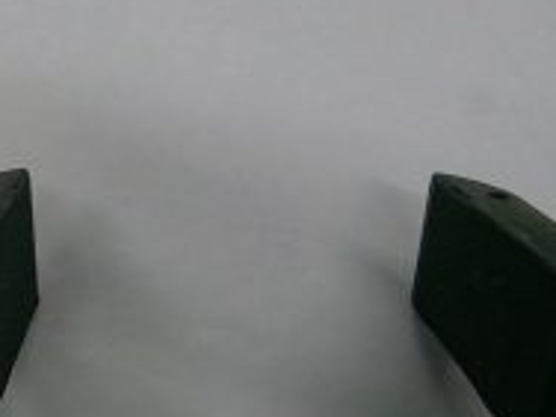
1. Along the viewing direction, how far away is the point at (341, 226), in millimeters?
115
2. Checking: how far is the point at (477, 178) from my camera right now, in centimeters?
12
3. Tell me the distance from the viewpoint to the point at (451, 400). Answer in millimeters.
103
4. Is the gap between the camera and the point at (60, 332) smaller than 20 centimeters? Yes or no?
yes
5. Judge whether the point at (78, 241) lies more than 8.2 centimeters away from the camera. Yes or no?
yes
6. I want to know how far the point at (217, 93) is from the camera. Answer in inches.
5
